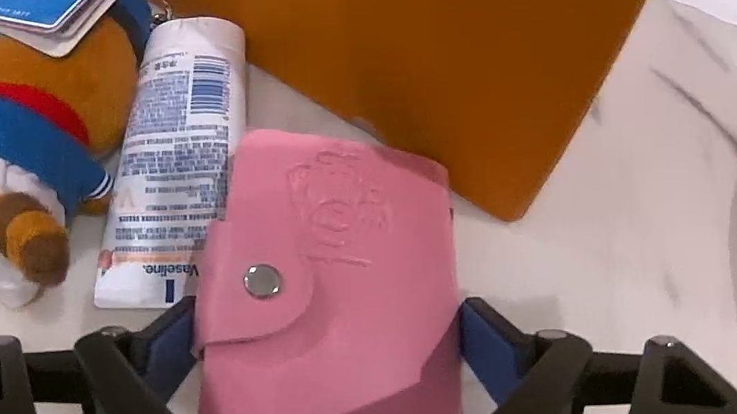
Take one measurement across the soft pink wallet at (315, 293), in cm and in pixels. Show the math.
True size ≈ 6.4 cm
Edge pixels: (197, 295), (457, 291)
Apparent size = √((457 − 197)² + (295 − 291)²) = 260 px
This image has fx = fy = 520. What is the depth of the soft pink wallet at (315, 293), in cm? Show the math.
Distance from the camera = focal length × true size / apparent size = 520 × 6.4 / 260 = 12.8 cm
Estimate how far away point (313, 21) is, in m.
0.163
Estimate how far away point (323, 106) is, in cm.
19.8
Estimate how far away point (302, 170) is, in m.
0.136
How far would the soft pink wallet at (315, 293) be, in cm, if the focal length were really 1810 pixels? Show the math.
Distance from the camera = focal length × true size / apparent size = 1810 × 6.4 / 260 = 44.6 cm
